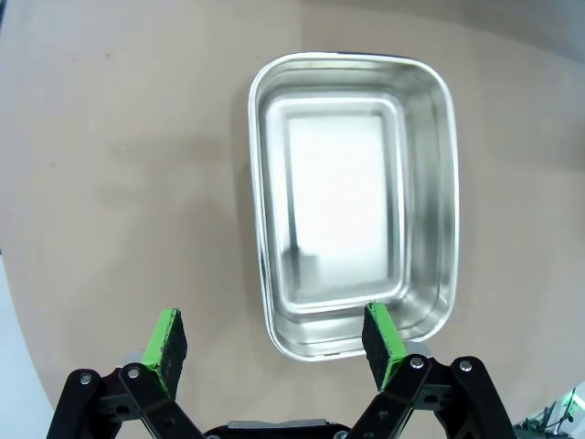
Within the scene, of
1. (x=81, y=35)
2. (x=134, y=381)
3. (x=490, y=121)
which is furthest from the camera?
(x=490, y=121)

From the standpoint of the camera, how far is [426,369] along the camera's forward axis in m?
0.092

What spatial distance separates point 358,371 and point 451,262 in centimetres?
12.4

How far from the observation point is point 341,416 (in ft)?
0.875

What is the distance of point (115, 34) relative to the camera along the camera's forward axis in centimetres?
20.4

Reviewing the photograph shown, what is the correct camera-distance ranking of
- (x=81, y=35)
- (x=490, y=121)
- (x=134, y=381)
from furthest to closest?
1. (x=490, y=121)
2. (x=81, y=35)
3. (x=134, y=381)

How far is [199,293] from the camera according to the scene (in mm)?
238

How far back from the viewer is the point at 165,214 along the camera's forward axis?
22.8 centimetres

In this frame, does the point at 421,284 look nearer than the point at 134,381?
No

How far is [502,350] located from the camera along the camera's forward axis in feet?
0.919

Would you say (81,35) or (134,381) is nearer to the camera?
(134,381)

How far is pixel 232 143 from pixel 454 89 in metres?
0.189

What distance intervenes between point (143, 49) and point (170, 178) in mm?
103

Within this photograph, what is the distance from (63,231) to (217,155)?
0.136 metres

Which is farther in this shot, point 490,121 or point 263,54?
point 490,121

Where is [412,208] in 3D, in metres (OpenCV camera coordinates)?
(0.098, -0.014, 0.242)

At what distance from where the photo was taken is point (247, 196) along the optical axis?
0.232m

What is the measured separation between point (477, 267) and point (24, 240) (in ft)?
1.287

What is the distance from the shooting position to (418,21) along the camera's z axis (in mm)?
227

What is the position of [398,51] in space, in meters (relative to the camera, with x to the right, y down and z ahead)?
(0.091, -0.140, 0.229)

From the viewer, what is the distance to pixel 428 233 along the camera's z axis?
0.232m

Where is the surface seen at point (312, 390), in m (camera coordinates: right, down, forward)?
(0.023, 0.139, 0.259)

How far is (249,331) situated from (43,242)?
0.599 feet
